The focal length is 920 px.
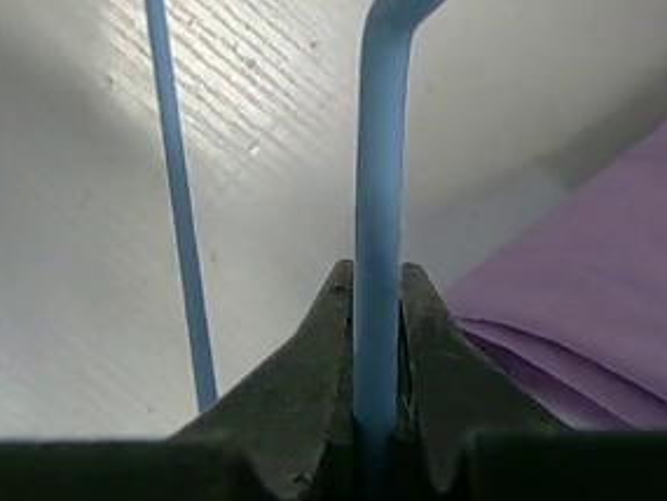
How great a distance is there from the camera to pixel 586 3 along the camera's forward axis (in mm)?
288

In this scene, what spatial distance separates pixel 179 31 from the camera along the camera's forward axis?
253 millimetres

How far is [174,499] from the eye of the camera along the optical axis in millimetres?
35

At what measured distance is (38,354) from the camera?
264 mm

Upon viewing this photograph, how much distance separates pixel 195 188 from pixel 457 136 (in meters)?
0.083

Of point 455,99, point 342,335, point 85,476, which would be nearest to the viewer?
point 85,476

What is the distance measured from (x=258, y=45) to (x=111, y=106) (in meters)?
0.044

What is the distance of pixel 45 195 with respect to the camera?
25.4 centimetres

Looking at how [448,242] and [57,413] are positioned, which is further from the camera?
[448,242]

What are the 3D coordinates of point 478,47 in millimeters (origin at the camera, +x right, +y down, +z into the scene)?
(45, -63, 281)

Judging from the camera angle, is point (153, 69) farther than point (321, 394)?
Yes

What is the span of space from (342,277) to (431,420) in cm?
5.4

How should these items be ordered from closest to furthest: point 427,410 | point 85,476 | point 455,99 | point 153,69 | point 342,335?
point 85,476
point 427,410
point 342,335
point 153,69
point 455,99

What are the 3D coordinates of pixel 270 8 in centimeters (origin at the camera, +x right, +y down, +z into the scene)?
(-1.8, -6.9, 25.9)

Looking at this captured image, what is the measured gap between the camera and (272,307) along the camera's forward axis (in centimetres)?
28.2

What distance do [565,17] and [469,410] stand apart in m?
0.228

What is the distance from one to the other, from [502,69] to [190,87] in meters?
0.098

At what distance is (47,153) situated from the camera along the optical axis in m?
0.251

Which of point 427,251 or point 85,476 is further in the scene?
point 427,251

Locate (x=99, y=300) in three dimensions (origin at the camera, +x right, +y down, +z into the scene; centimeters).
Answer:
(-6.5, 1.4, 26.6)

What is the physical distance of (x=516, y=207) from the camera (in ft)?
0.980

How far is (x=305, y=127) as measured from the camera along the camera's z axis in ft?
0.888
